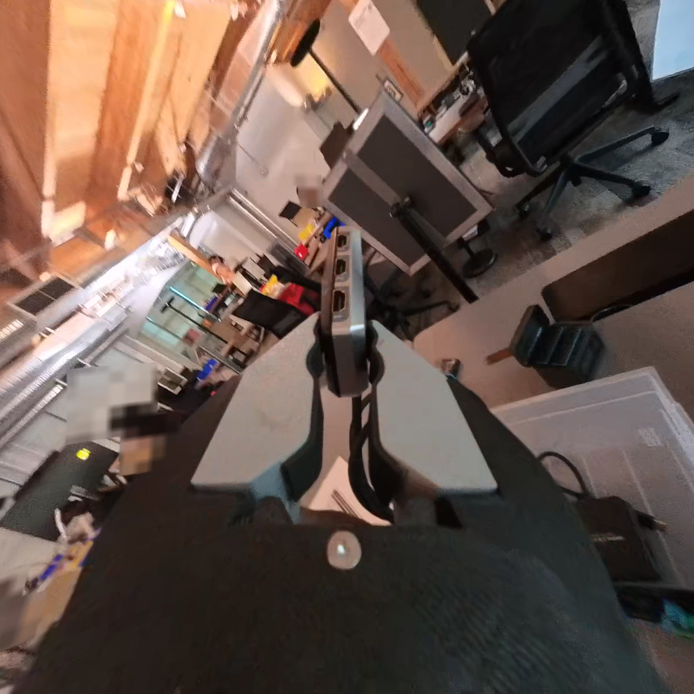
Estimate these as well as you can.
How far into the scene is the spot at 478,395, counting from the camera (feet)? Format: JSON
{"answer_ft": 1.5}
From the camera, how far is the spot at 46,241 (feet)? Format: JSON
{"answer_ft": 11.6}
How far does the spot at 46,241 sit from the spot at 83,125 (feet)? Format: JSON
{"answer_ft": 4.7}
